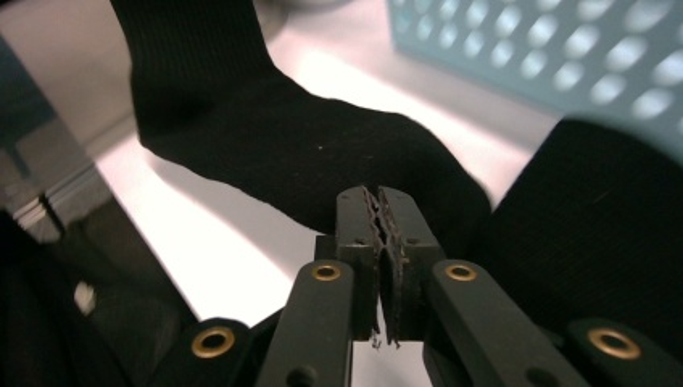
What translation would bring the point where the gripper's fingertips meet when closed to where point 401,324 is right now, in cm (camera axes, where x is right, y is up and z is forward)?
(0.4, -2.1, -3.9)

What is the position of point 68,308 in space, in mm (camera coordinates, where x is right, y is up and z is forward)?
(-186, -79, 237)

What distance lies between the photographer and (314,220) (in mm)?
129

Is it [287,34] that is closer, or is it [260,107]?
[260,107]

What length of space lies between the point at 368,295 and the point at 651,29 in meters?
0.13

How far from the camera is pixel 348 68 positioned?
0.21 m

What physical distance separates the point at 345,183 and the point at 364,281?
0.06 meters

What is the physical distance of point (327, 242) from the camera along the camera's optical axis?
0.09 m

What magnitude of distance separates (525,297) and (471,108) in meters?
0.11

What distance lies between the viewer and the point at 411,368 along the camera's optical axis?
0.11 meters

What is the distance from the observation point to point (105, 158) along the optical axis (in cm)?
20.6

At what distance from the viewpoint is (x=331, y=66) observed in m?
0.22

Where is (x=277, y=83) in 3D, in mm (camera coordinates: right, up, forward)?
(-36, 63, 200)

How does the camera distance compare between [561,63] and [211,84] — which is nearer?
[561,63]

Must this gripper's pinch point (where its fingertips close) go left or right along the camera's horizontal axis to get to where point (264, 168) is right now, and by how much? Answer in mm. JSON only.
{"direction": "left", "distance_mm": 43}

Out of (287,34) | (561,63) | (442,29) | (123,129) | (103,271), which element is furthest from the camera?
(103,271)

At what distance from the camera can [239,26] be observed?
0.19 m

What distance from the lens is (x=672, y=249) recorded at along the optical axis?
109 mm

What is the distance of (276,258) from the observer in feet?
0.48

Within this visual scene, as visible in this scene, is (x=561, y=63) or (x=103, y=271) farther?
(x=103, y=271)

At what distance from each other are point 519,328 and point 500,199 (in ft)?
0.29

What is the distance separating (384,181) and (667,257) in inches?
3.60

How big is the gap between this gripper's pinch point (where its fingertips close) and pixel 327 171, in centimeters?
3.7

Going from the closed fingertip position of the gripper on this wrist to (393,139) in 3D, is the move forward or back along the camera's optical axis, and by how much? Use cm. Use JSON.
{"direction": "forward", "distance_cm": 3.5}

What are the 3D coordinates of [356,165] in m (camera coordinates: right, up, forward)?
(0.007, 0.011, 0.140)

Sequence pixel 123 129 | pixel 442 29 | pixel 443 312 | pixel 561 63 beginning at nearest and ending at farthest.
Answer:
pixel 443 312, pixel 561 63, pixel 442 29, pixel 123 129

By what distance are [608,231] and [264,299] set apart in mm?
123
